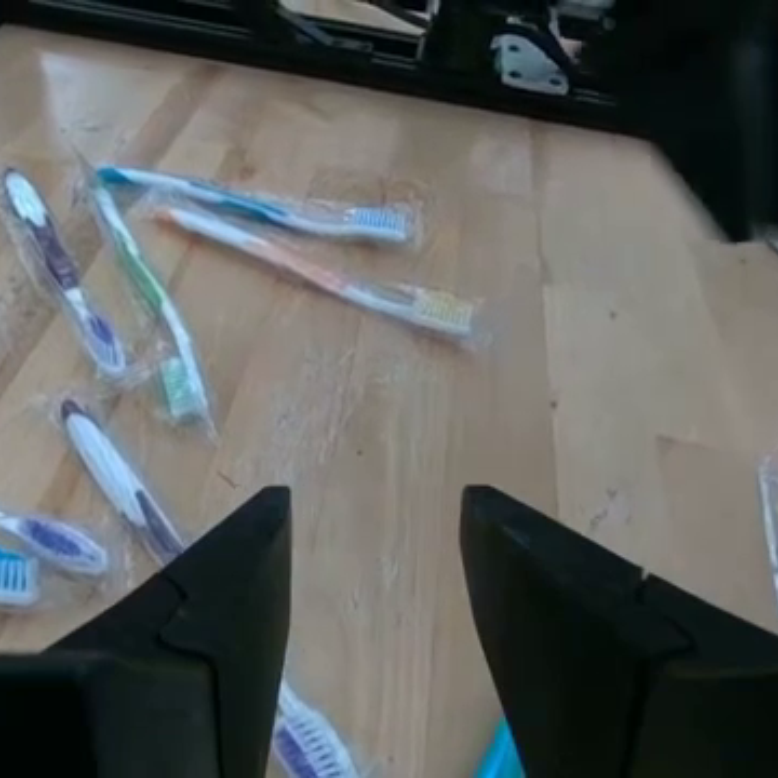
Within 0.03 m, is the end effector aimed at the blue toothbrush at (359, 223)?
Yes.
